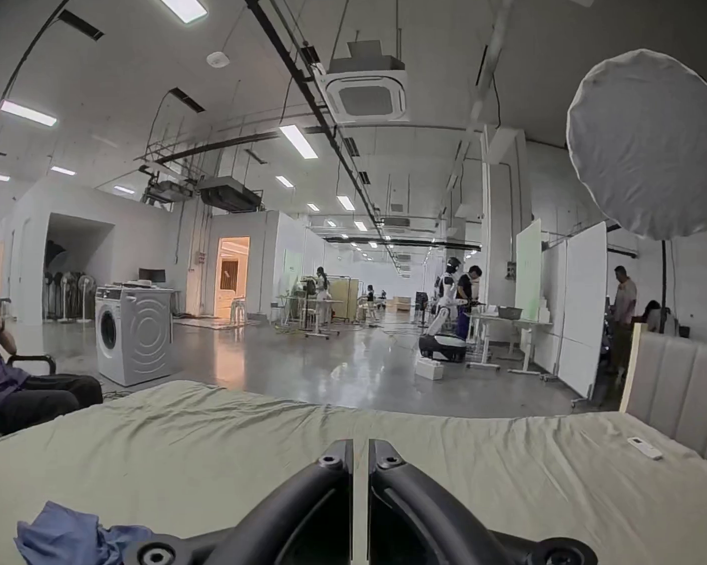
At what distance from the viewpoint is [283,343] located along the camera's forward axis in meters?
4.750

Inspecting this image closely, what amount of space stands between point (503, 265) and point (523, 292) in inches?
69.65

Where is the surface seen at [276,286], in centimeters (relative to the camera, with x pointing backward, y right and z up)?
(-704.0, -194.1, -7.1)

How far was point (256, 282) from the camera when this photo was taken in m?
7.083

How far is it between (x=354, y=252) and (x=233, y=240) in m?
3.345

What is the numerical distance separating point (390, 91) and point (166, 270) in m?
6.756

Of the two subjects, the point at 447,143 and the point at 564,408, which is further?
the point at 447,143

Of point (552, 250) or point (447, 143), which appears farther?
point (447, 143)

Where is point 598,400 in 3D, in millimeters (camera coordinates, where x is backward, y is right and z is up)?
(-2057, 2575, -1147)

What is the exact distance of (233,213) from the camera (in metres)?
7.381

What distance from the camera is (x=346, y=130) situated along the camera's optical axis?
6484mm

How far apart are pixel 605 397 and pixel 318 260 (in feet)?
23.329

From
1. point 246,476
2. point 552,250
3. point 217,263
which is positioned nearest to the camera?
point 246,476

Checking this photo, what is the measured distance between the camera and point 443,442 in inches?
27.50

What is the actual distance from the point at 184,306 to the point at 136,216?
2667 mm

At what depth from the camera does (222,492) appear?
0.418 m

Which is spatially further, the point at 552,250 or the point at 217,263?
the point at 217,263

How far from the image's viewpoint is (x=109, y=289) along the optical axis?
1.857m

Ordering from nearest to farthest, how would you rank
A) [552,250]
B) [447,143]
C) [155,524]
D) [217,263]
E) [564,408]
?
[155,524], [564,408], [552,250], [447,143], [217,263]

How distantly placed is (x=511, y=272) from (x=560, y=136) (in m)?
3.574

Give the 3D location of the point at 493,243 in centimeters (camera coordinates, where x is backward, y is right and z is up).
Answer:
(-553.7, 293.2, 89.0)

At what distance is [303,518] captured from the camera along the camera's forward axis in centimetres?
5.6

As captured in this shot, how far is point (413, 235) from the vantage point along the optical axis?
301.09 inches
